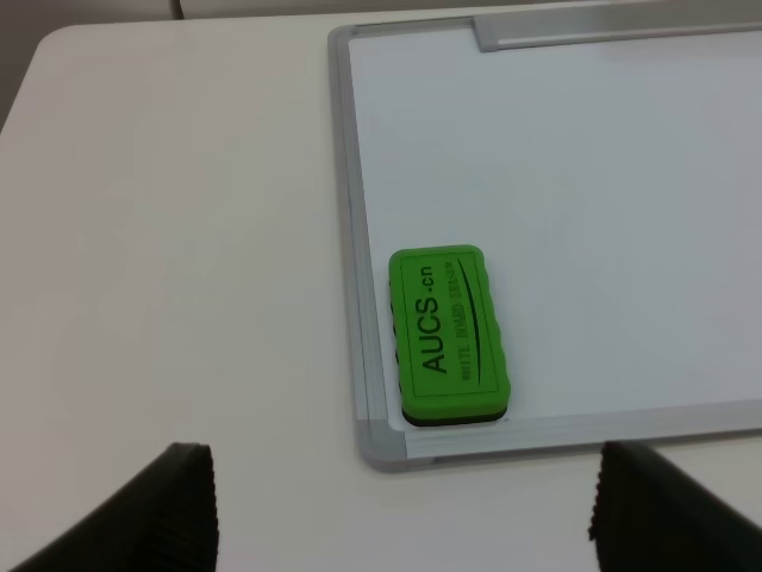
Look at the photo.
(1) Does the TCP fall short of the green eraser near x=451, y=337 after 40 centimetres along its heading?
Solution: No
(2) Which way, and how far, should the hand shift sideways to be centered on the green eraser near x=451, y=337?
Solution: Should be 3.4 centimetres right.
